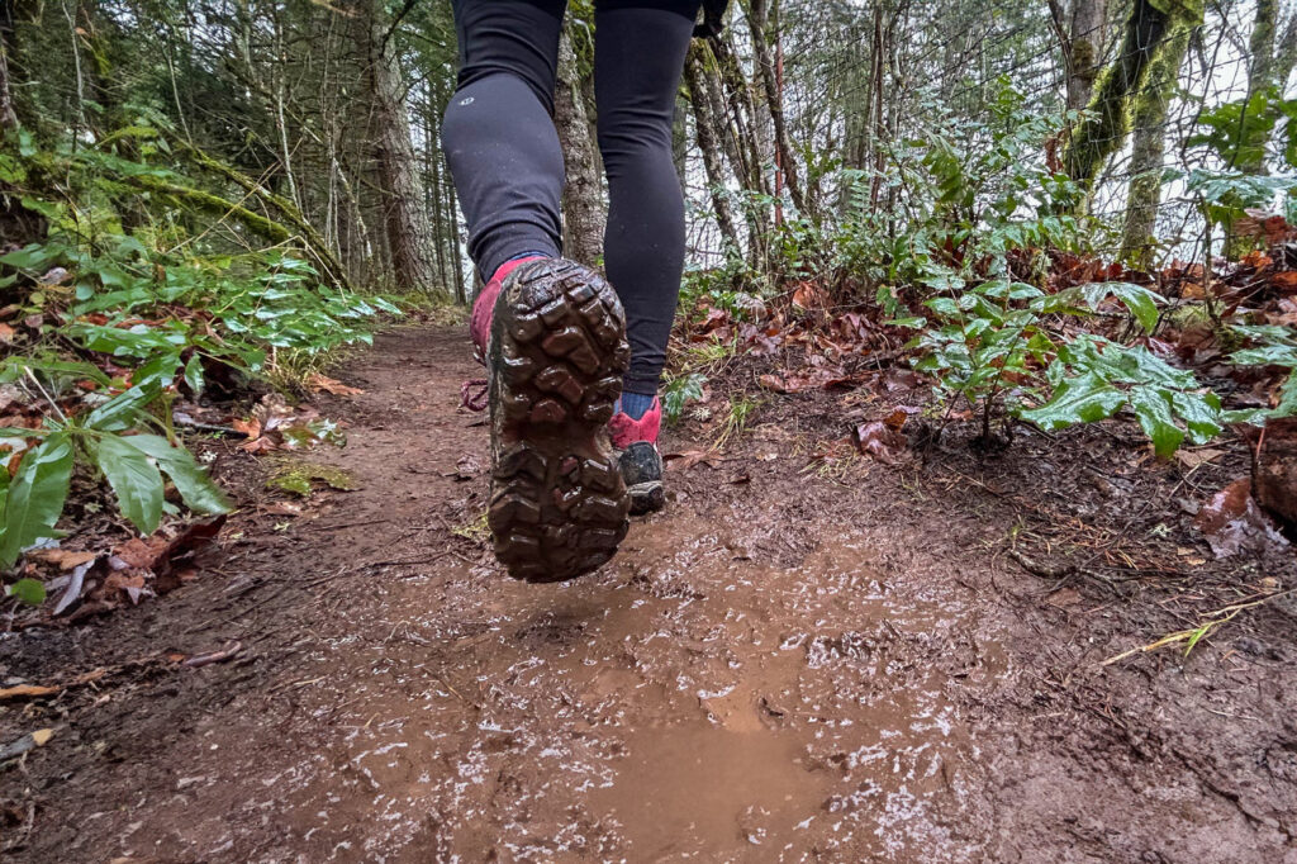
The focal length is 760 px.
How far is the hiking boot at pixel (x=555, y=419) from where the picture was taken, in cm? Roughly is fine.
Its depth is about 65 cm.

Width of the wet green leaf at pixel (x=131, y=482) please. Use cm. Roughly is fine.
roughly 4 cm

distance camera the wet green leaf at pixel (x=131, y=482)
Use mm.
Approximately 634 mm.

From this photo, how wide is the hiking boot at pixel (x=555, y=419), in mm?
Best guess: 103 mm.

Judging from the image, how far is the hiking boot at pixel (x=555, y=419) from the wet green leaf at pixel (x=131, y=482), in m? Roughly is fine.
Around 0.35 m, point to point.

